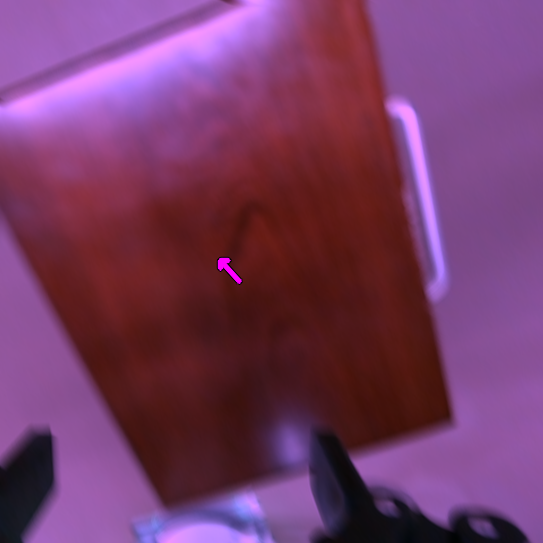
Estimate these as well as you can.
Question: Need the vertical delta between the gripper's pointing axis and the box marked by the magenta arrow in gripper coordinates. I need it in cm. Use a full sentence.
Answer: From the hand camera's perspective, the box marked by the magenta arrow is offset from the gripper centerline by 6.1 centimetres up.

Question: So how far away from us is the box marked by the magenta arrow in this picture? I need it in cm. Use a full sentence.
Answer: The distance from the camera to the box marked by the magenta arrow is 29.7 centimetres.

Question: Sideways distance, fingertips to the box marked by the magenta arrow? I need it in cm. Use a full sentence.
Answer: To be in line with the box marked by the magenta arrow, the fingertips should slide 1.6 centimetres to the right.

